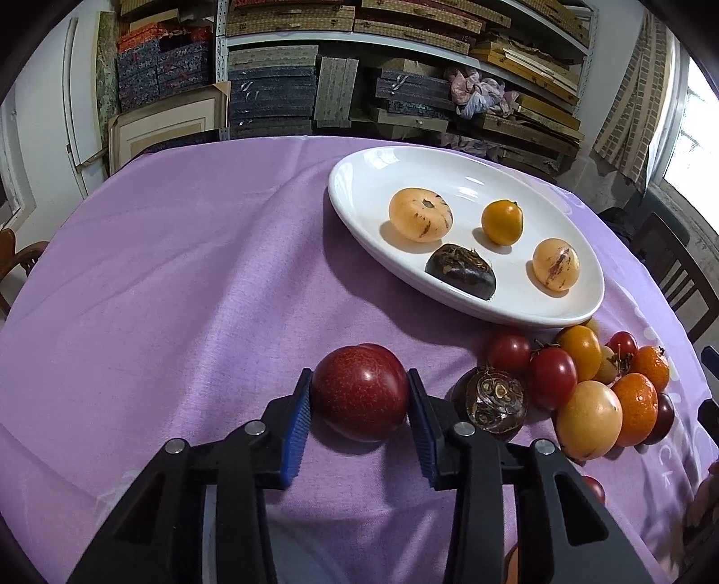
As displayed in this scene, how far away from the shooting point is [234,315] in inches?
4.66

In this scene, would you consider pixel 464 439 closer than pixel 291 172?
Yes

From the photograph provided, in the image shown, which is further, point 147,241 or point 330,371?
point 147,241

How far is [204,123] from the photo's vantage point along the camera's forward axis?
841 mm

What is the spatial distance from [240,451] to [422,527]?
0.273 ft

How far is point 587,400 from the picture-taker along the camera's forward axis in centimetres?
10.2

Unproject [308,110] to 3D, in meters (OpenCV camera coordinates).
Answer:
(-0.234, -0.878, 1.007)

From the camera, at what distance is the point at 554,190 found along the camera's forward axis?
421 mm

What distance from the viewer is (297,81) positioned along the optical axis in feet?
2.897

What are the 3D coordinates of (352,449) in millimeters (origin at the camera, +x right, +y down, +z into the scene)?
(-4, 64, 110)

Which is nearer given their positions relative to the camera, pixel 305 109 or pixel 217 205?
pixel 217 205

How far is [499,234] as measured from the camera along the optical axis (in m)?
0.202

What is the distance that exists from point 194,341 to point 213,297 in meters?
0.054

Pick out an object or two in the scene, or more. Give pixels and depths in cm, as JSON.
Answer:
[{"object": "dark red plum", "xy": [361, 391], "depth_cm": 9.4}, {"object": "white oval plate", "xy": [360, 180], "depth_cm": 22.9}, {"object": "purple tablecloth", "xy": [180, 279], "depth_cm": 16.2}]

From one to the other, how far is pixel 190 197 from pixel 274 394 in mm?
239

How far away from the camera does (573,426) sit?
0.333 ft

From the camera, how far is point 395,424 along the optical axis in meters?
0.098

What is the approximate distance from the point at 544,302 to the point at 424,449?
0.161 metres
